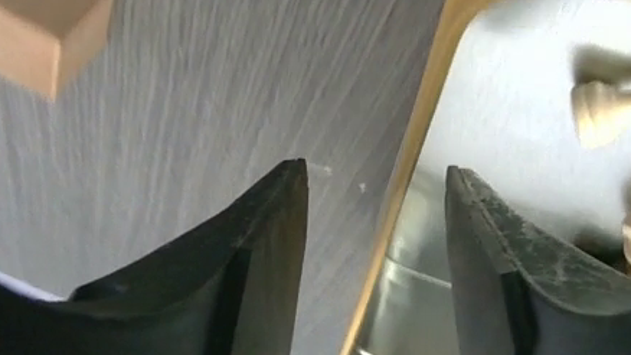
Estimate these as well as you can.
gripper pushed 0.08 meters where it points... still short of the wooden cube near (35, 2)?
No

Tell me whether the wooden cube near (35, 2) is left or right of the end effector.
Left

